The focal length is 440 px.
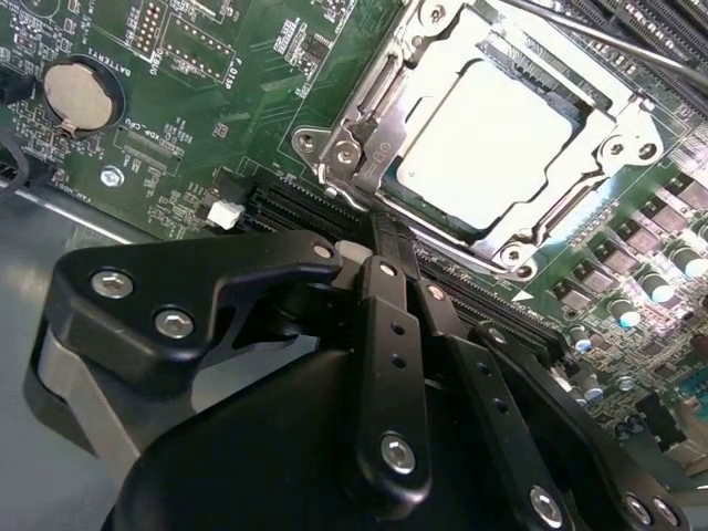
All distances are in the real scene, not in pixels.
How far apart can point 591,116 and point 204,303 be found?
0.120m

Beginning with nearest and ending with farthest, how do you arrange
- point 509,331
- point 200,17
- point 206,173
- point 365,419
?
point 365,419
point 200,17
point 206,173
point 509,331

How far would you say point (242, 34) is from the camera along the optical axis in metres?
0.126

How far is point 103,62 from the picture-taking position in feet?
0.431

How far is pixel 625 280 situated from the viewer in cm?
16.8

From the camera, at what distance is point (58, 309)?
0.066 meters

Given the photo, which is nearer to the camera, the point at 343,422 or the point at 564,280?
the point at 343,422

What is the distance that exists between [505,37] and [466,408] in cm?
10.0

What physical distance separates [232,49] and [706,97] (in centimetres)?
14.1

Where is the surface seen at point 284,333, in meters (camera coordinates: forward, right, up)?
(0.108, -0.016, -0.017)

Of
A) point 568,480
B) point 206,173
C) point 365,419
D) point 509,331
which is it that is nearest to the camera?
point 365,419

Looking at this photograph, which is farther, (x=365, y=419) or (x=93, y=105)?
(x=93, y=105)

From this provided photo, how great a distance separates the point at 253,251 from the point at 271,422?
42mm

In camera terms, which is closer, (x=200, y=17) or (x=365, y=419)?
(x=365, y=419)

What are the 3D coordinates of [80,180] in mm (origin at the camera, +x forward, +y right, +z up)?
(154, -96, 29)

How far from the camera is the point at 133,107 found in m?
0.139

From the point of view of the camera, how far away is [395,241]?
0.459ft

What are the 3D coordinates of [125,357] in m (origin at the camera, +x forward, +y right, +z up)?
(0.065, -0.034, -0.014)

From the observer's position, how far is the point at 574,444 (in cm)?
9.0

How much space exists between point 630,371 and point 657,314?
33 mm

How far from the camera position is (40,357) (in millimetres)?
73

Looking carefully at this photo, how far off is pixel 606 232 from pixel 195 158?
0.481 ft

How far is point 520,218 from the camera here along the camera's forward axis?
14.7 cm
